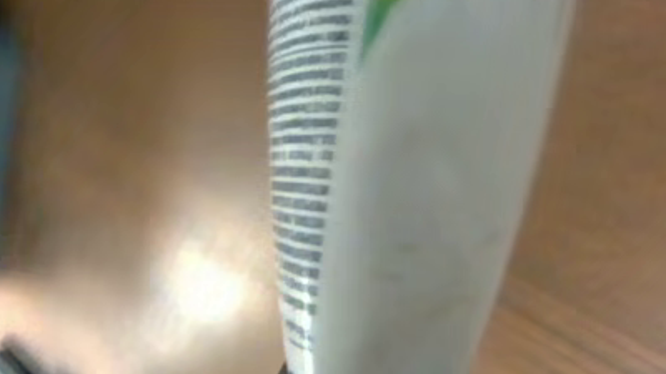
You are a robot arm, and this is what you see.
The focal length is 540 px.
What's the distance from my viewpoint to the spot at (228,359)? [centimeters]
42.7 centimeters
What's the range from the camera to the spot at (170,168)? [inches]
17.8 inches
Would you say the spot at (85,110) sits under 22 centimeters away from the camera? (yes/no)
no
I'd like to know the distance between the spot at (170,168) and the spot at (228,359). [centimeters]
16.2 centimeters
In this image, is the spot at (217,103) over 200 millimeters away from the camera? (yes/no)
yes
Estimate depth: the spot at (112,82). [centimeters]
49.1 centimeters
